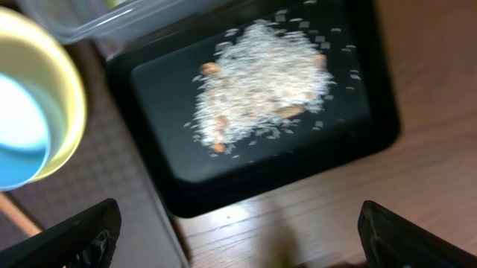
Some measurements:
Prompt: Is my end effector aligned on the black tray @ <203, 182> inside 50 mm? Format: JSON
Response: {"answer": false}

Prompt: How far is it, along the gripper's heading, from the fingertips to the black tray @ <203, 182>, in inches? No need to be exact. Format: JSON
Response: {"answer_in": 7}

